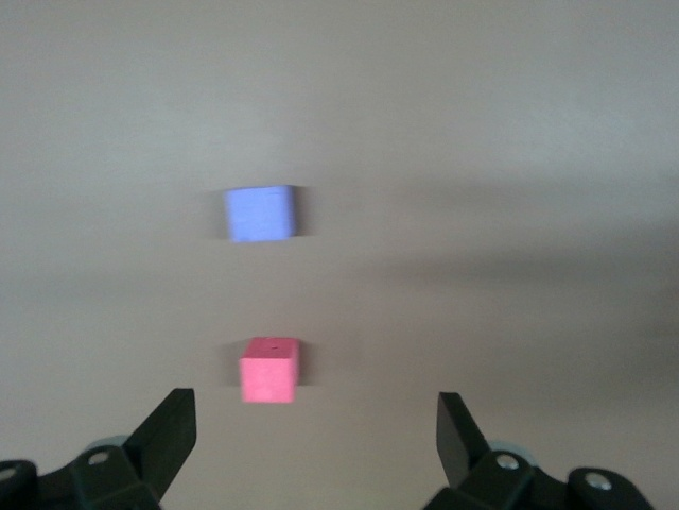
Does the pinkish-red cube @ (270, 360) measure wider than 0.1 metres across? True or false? false
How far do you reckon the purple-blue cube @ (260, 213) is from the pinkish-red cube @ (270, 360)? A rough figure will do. ~0.18 metres
